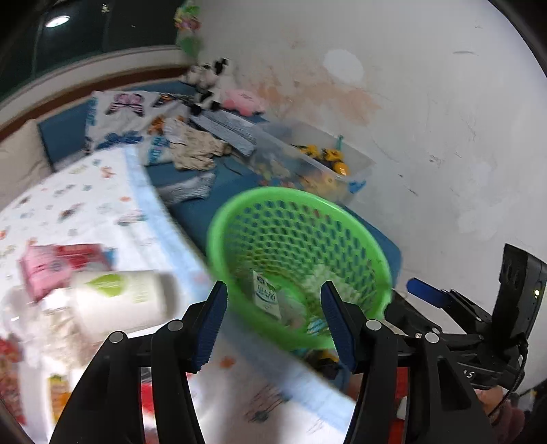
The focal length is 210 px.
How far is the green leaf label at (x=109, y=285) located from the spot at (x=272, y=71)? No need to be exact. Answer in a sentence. It's about 115 centimeters.
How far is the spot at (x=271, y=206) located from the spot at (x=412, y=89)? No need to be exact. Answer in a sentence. It's about 72 centimeters.
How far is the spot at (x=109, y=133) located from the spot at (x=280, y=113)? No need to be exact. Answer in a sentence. It's about 88 centimeters.
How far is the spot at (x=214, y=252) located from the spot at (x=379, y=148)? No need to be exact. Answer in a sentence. It's about 79 centimeters.
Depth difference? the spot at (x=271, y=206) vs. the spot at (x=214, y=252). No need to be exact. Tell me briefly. 14 centimeters.
